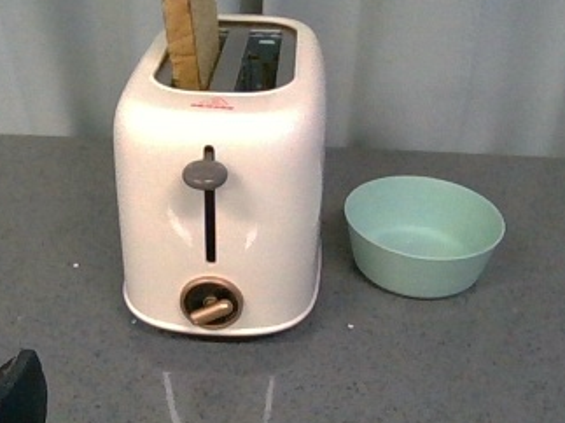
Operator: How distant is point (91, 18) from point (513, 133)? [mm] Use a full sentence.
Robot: Point (513, 133) and point (91, 18) are 446 mm apart.
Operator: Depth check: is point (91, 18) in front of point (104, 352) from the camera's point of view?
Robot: No.
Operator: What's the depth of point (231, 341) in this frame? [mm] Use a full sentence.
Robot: From the viewpoint of this photo, point (231, 341) is 468 mm away.
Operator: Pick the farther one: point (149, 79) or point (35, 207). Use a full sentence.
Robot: Of point (149, 79) and point (35, 207), the camera is farther from point (35, 207).
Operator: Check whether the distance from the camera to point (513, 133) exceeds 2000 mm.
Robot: No.
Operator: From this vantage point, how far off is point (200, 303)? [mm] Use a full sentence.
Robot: The photo places point (200, 303) at a depth of 430 mm.
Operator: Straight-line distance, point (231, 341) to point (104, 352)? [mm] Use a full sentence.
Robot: A string stretched from point (231, 341) to point (104, 352) would measure 85 mm.
